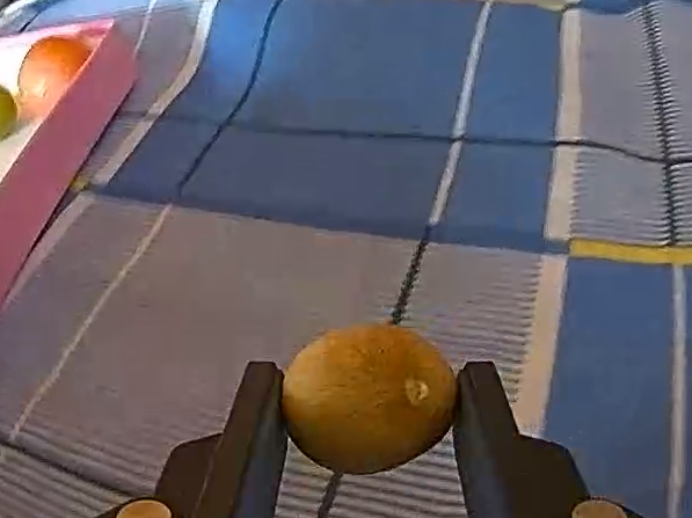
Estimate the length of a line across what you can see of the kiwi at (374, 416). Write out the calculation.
Actual size ≈ 2.4 cm
Edges: (353, 326), (388, 470)
Size in the image = √((388 − 353)² + (470 − 326)²) = 148 px
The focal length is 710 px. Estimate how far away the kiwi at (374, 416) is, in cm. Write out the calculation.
Depth = focal length × actual size ÷ size in the image = 710 × 2.4 ÷ 148 = 11.5 cm
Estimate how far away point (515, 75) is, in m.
0.28
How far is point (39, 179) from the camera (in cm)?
24.1
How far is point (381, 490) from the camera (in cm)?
15.7
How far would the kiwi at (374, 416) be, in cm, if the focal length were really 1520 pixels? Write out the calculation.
Depth = focal length × actual size ÷ size in the image = 1520 × 2.4 ÷ 148 = 24.6 cm
